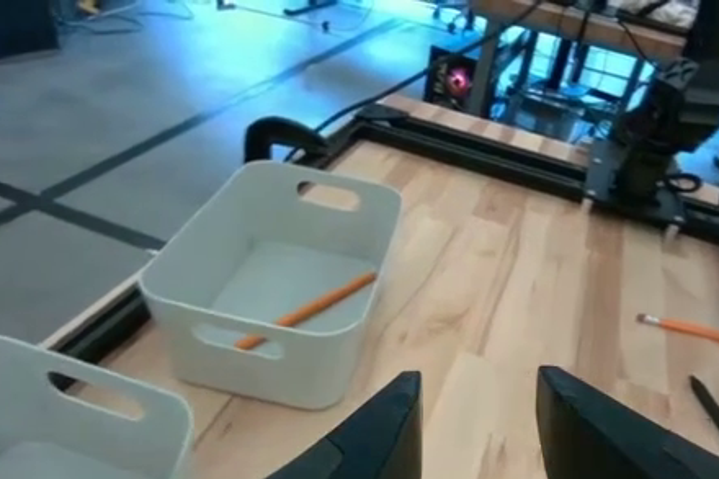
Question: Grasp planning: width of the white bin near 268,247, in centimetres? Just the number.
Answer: 16.7

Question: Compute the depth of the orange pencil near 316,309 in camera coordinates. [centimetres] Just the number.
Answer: 43.5

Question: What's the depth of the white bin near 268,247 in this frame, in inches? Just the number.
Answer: 19.3

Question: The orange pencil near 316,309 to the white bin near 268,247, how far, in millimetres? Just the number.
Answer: 97

